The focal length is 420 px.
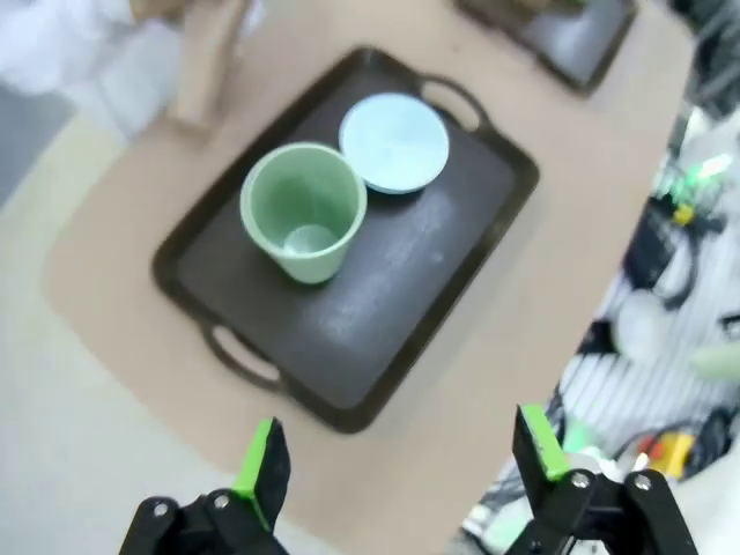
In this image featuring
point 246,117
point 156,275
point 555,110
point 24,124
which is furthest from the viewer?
point 24,124

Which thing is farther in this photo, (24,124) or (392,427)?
(24,124)

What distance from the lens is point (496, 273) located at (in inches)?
18.51

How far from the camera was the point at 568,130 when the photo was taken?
522mm

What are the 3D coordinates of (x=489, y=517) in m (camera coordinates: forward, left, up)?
(0.530, -0.174, -0.340)

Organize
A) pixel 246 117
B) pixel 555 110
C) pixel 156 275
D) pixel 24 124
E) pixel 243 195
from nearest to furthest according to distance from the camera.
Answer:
pixel 243 195
pixel 156 275
pixel 246 117
pixel 555 110
pixel 24 124

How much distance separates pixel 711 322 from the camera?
65.5cm

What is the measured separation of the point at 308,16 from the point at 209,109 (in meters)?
0.223

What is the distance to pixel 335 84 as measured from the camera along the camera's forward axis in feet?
1.589

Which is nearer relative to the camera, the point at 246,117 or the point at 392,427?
the point at 392,427

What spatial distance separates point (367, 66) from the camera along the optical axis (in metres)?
0.494

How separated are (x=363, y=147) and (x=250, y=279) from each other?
0.601 ft

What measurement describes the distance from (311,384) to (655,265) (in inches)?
24.93

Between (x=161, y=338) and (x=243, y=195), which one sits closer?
(x=243, y=195)

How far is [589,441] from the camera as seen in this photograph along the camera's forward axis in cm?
57.2

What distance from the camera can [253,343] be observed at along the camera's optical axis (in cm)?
42.7

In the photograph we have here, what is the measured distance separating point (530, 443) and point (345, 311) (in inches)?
13.33

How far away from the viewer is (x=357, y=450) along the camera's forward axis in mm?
420

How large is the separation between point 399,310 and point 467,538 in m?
0.374

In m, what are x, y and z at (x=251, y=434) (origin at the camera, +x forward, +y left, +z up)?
(0.412, 0.124, -0.158)

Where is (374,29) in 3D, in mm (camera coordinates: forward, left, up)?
(520, -6, 359)

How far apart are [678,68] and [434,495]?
878 millimetres

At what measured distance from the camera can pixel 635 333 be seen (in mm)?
578
